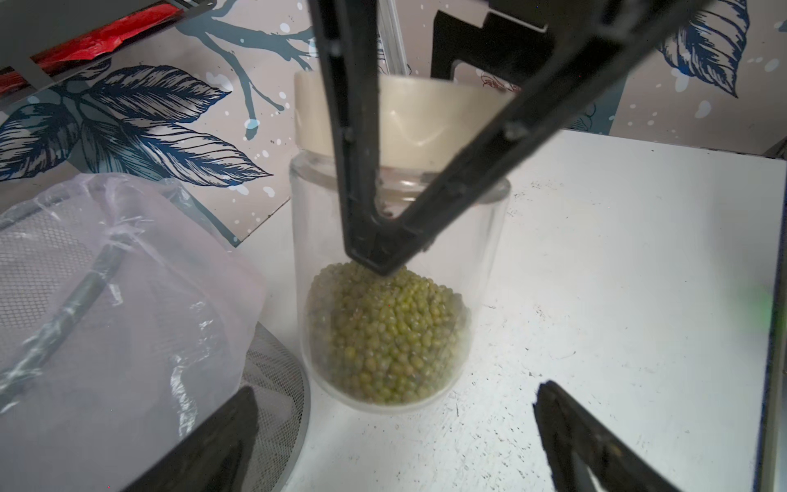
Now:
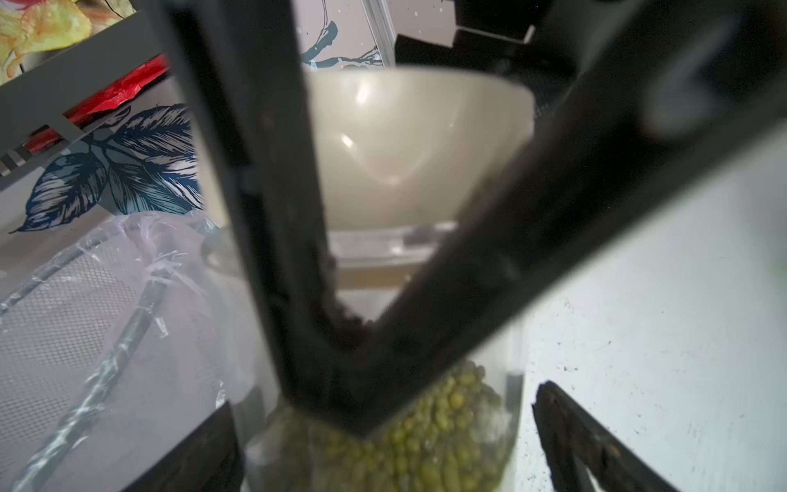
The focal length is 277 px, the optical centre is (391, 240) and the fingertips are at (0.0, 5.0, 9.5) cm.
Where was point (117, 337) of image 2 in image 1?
[64, 300]
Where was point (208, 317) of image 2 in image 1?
[171, 288]
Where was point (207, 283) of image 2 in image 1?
[173, 253]
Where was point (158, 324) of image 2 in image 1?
[112, 291]
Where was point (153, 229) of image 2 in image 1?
[119, 192]
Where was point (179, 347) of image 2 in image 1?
[134, 317]
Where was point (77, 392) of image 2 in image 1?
[11, 355]
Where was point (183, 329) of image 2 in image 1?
[140, 299]
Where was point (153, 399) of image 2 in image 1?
[100, 368]
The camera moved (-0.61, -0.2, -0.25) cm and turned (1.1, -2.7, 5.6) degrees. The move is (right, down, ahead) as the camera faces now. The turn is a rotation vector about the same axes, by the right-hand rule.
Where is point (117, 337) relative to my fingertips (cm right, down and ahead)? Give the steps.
In image 1: (64, 300)
Lens distortion: small
Corrected for the turn = (64, 300) rotated by (-1.1, 2.7, -5.6) degrees = (99, 332)
Disparity in x = 99 - 117 = -18 px
Pixels from centre = 99 - 391 = -292 px
Depth = (focal length * move right - pixels from centre * move ahead) / disparity = (277 * (-0.61) - (-292) * (-0.25)) / (-18) = (-168.97 - 73) / (-18) = -241.97 / (-18) = 13.4 cm
Right of the camera ~ -13.3 cm
Down from the camera ~ 4.4 cm
Offset = (right, down, depth) - fingertips = (-13.3, 4.4, 13.4) - (0.0, 5.0, 9.5) = (-13.3, -0.6, 3.9) cm
Between the fingers? no
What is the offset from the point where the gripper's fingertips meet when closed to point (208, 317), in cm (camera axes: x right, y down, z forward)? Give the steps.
In image 1: (171, 288)
Lens distortion: small
Corrected for the turn = (171, 288) rotated by (-1.1, 2.7, -5.6) degrees = (196, 312)
Disparity in x = 196 - 208 = -12 px
Pixels from centre = 196 - 391 = -195 px
Depth = (focal length * move right - pixels from centre * move ahead) / disparity = (277 * (-0.61) - (-195) * (-0.25)) / (-12) = (-168.97 - 48.75) / (-12) = -217.72 / (-12) = 18.1 cm
Right of the camera ~ -12.0 cm
Down from the camera ~ 4.7 cm
Offset = (right, down, depth) - fingertips = (-12.0, 4.7, 18.1) - (0.0, 5.0, 9.5) = (-12.0, -0.3, 8.6) cm
Between the fingers? no
